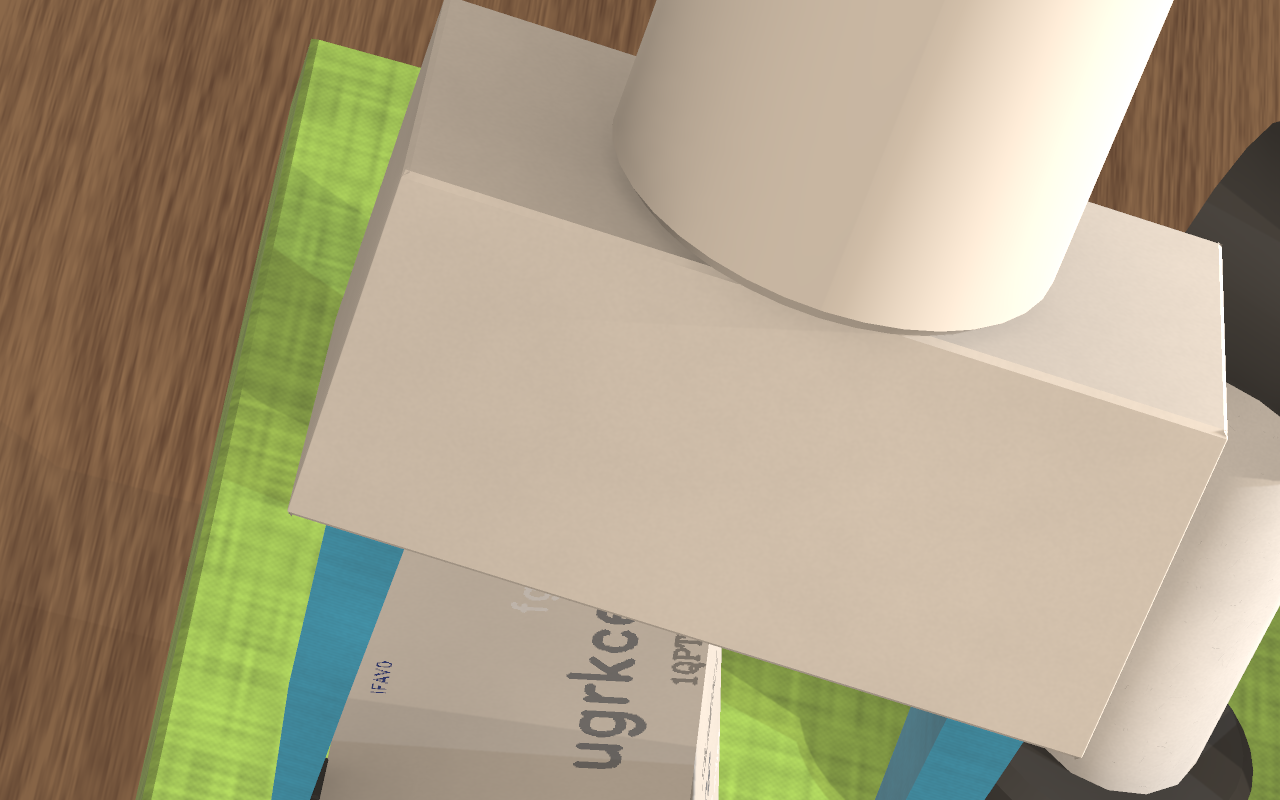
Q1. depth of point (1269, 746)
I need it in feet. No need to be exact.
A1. 4 feet

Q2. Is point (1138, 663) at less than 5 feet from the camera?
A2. yes

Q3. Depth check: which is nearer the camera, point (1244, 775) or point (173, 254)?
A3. point (1244, 775)

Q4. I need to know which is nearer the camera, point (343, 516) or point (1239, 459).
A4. point (343, 516)

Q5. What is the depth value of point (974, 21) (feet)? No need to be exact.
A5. 2 feet

